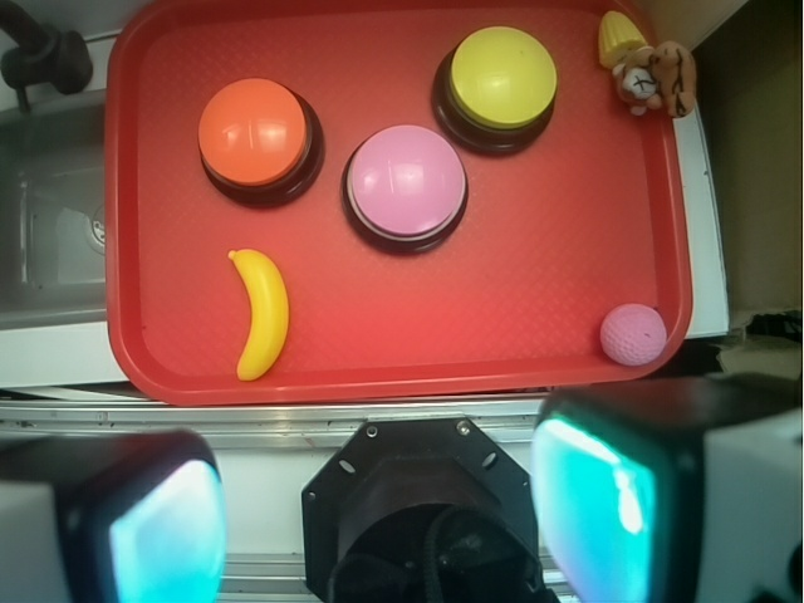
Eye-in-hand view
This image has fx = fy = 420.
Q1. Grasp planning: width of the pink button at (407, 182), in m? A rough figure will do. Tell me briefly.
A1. The pink button at (407, 182) is roughly 0.08 m across.

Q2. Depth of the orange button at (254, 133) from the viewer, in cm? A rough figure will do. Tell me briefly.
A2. From the viewpoint of this photo, the orange button at (254, 133) is 26 cm away.

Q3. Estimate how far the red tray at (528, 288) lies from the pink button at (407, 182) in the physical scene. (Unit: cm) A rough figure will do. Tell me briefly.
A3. From the pink button at (407, 182) to the red tray at (528, 288) it is 11 cm.

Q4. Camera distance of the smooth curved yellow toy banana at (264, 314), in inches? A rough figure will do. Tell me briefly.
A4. The smooth curved yellow toy banana at (264, 314) is at a depth of 11 in.

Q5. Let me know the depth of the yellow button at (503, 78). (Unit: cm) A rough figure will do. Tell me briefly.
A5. The yellow button at (503, 78) lies at roughly 26 cm from the camera.

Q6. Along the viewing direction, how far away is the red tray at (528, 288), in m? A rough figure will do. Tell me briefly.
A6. The red tray at (528, 288) is at a depth of 0.29 m.

